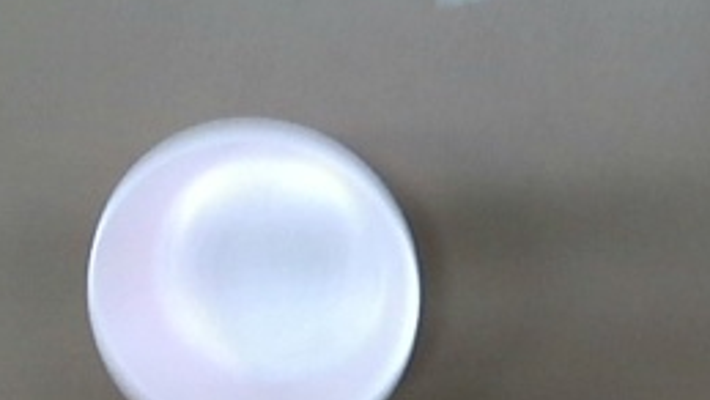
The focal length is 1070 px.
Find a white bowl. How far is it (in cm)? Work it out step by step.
Pixel: (250, 256)
Endpoints: (89, 287), (418, 287)
Span in the image = 418 − 89 = 329 px
Physical span ≈ 12.6 cm
Depth = focal length × physical span / span in the image = 1070 × 12.6 / 329 = 41.0 cm
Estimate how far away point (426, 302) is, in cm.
41.5
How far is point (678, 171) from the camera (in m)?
0.40
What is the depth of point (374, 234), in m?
0.41
